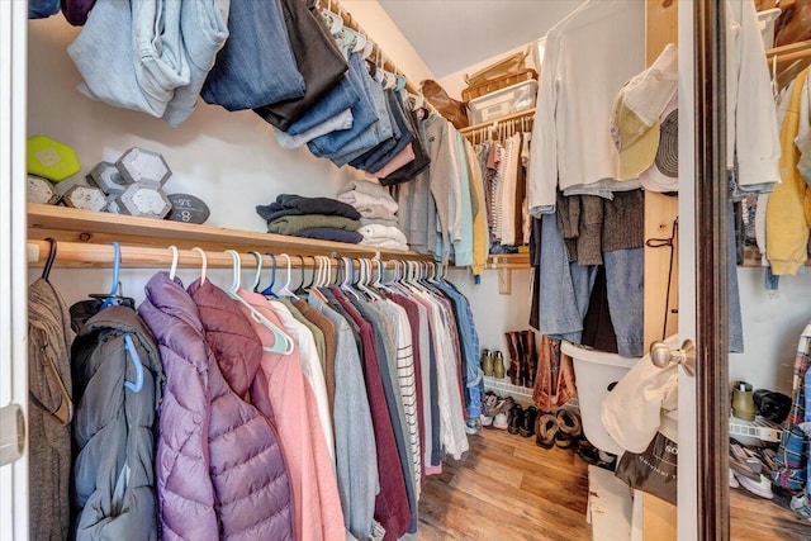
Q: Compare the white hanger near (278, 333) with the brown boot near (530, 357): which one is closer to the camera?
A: Should be the white hanger.
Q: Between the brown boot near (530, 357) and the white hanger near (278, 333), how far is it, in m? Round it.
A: That's roughly 1.75 meters.
